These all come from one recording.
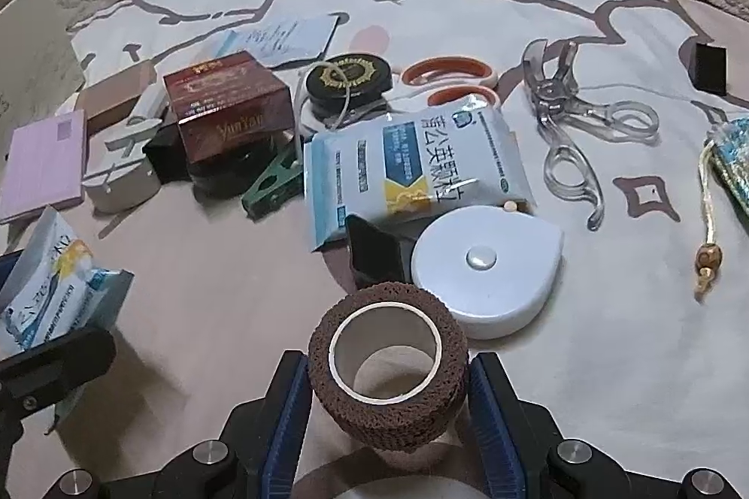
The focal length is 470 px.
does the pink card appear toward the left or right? left
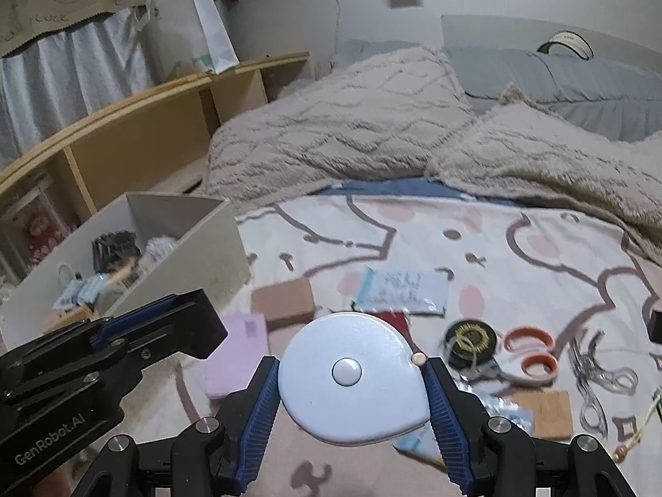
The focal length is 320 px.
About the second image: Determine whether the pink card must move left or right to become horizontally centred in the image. right
